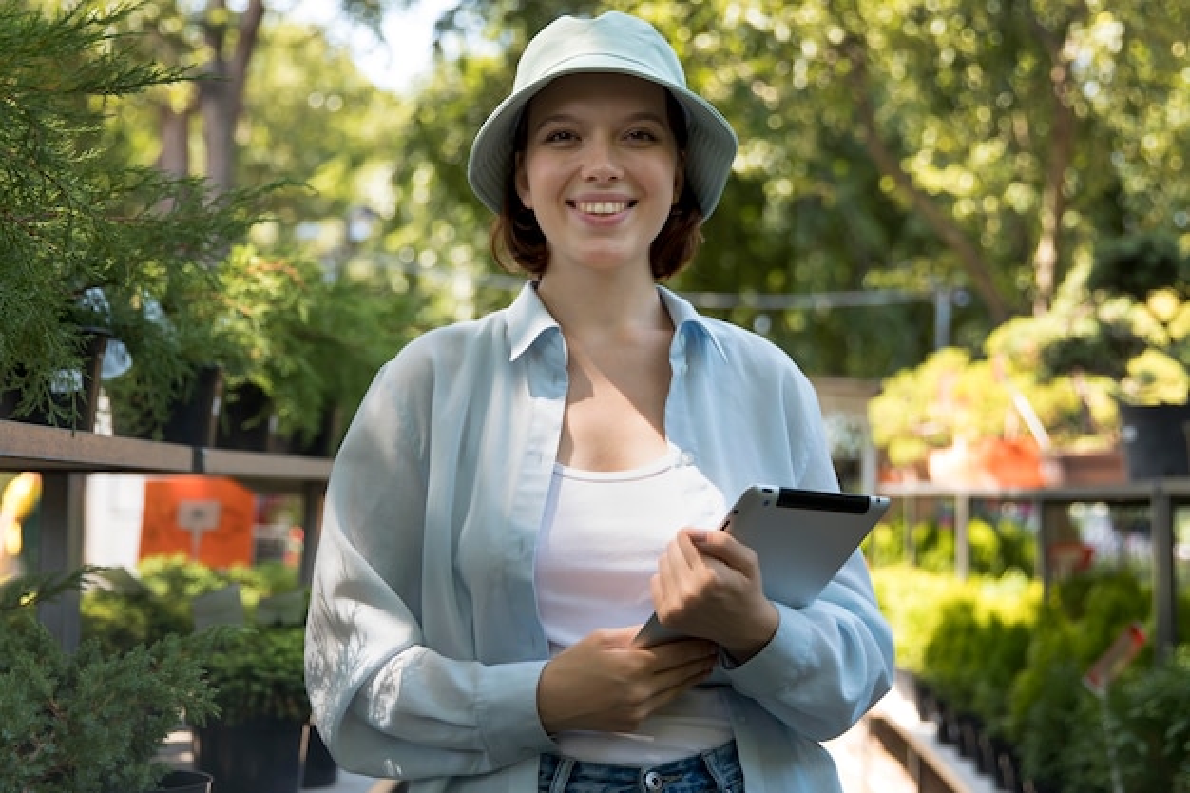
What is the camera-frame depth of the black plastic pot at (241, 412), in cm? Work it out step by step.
Edge pixels: (248, 381), (248, 451)
True size across the line of sight ≈ 17.9 cm
Apparent size = 451 - 381 = 70 px
Focal length ≈ 1750 px
Distance from the camera = focal length × true size / apparent size = 1750 × 17.9 / 70 = 447.5 cm
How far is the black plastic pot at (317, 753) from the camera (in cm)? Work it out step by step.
Edge pixels: (313, 725), (310, 789)
True size across the line of sight ≈ 14.4 cm
Apparent size = √((313 - 310)² + (789 - 725)²) = 64 px
Distance from the camera = focal length × true size / apparent size = 1750 × 14.4 / 64 = 393.8 cm
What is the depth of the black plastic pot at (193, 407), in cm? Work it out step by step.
Edge pixels: (202, 366), (189, 445)
True size across the line of sight ≈ 16.6 cm
Apparent size = √((202 - 189)² + (445 - 366)²) = 80 px
Distance from the camera = focal length × true size / apparent size = 1750 × 16.6 / 80 = 363.1 cm
